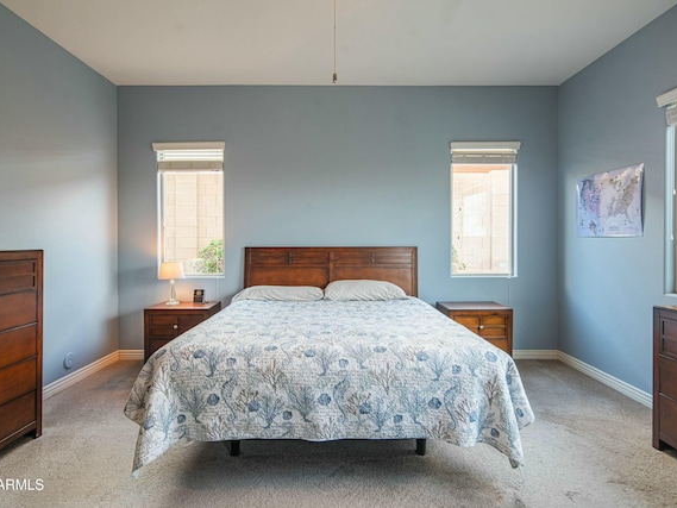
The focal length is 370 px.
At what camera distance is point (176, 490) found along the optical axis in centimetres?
185

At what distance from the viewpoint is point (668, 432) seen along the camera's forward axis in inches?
83.2

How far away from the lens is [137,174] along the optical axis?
3.96 metres

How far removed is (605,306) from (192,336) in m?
3.46

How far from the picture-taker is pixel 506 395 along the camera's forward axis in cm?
180

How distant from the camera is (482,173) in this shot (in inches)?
159

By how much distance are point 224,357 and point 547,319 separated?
3.57 meters

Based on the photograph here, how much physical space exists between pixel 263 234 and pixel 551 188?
10.4ft

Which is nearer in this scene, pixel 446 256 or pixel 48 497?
pixel 48 497

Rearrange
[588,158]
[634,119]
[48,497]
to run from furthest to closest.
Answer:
[588,158] > [634,119] > [48,497]

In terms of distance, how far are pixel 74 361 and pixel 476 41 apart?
176 inches

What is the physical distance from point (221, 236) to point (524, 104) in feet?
11.7

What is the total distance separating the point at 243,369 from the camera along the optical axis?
6.09ft

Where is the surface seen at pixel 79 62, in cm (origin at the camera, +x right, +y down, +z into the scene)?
(-238, -176, 338)

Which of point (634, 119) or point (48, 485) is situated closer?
point (48, 485)

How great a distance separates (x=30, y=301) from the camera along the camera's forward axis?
2.27 metres

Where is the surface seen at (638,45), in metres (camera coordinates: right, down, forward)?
(2.38, -1.66, 2.93)

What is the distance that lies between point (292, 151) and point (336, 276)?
1.42 meters

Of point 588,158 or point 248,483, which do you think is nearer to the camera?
point 248,483

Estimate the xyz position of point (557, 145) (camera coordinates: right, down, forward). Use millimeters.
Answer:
(2367, -1172, 3980)

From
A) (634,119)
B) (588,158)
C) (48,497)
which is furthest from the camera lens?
(588,158)

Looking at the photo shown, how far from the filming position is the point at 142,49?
3182 millimetres

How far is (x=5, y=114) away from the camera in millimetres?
2652
